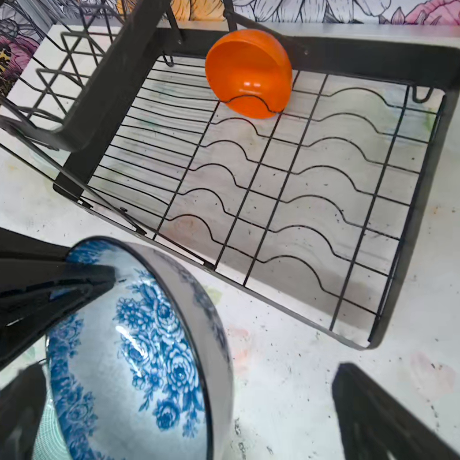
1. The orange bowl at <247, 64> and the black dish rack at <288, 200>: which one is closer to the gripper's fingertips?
The black dish rack.
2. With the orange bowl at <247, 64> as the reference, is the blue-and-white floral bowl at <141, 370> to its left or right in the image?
Left.
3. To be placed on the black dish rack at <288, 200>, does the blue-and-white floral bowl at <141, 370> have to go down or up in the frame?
Up.
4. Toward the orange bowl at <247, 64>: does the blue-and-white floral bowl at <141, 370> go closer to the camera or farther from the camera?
Farther.
